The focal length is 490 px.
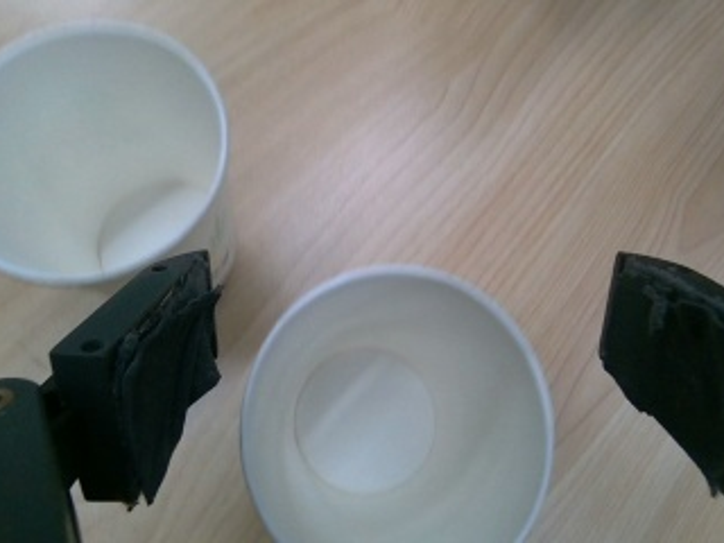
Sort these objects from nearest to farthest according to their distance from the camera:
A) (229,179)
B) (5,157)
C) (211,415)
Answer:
(5,157), (211,415), (229,179)

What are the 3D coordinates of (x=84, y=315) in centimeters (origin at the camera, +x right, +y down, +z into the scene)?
(-10.7, 1.7, 18.8)

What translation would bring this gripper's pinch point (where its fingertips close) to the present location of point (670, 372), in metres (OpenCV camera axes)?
(0.041, 0.009, -0.034)

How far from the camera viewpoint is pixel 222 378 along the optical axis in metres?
0.186

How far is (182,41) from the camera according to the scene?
0.227m

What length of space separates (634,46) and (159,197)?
244mm

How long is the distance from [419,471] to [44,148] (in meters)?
0.167

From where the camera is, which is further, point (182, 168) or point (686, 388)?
point (182, 168)

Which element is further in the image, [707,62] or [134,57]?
[707,62]

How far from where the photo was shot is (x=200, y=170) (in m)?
0.193

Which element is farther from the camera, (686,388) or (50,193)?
(50,193)

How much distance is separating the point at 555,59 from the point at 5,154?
0.771ft

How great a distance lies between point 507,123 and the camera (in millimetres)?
230

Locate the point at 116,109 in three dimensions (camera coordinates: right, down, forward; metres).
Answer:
(-0.080, -0.053, 0.158)

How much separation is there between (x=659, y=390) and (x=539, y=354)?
4.74 inches

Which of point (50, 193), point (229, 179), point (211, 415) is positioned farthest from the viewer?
point (229, 179)

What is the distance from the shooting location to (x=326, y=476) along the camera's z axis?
0.180 metres

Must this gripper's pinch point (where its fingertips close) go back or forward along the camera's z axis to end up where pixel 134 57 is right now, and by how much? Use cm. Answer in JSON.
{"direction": "forward", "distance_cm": 2.6}

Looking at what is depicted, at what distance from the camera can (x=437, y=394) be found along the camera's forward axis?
18.9cm

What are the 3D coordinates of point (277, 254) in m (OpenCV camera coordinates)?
(-0.035, -0.007, 0.202)

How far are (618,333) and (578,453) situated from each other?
0.397 ft

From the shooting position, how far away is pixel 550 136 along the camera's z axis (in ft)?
0.755

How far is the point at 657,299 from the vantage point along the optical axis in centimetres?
8.1

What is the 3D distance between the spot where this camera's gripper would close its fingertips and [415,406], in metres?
0.089

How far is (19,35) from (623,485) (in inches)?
12.60

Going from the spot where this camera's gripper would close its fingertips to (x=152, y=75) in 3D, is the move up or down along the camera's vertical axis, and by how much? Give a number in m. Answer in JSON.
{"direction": "up", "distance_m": 0.066}

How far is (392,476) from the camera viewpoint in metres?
0.182
